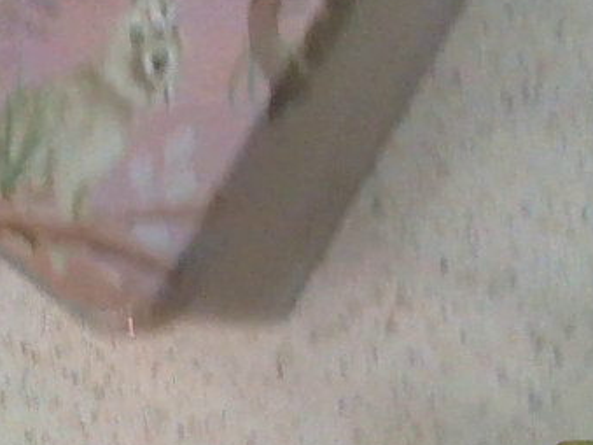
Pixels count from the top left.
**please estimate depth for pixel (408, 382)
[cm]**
Somewhere near 20.4 centimetres.

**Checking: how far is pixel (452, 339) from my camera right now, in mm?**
Looks like 201 millimetres.

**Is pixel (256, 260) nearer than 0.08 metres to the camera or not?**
no

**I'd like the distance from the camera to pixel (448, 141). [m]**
I'd estimate 0.211 metres.

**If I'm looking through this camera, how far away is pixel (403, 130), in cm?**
The depth is 21.6 centimetres.

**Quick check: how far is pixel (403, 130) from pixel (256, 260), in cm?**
About 7.1 centimetres apart.

